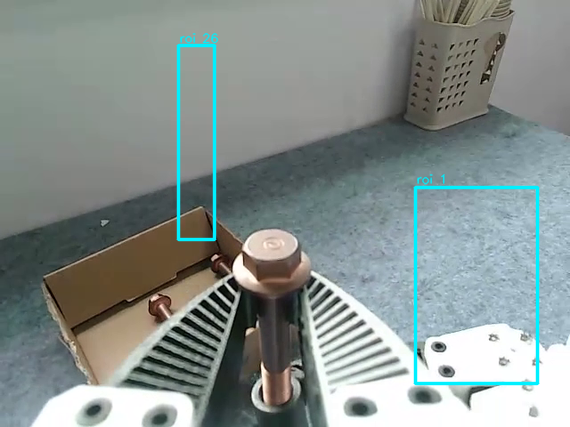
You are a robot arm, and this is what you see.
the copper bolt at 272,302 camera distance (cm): 11.6
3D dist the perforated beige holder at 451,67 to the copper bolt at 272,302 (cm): 58.2
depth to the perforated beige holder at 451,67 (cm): 58.6
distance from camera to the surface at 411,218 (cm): 46.6
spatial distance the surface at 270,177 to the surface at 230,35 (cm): 18.1
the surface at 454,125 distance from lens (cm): 65.8
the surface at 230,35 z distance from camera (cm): 47.5
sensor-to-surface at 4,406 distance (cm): 29.6
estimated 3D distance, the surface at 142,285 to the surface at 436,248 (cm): 29.7
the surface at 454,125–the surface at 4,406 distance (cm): 67.0
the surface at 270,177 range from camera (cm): 54.2
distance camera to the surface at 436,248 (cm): 42.4
